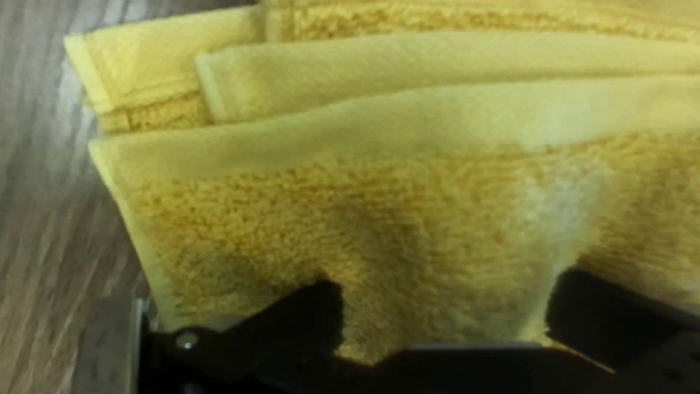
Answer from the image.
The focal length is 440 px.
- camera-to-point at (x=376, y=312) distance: 139mm
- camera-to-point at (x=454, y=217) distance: 122mm
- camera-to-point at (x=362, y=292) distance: 137mm
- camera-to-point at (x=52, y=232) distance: 125mm
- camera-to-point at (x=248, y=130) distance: 115mm
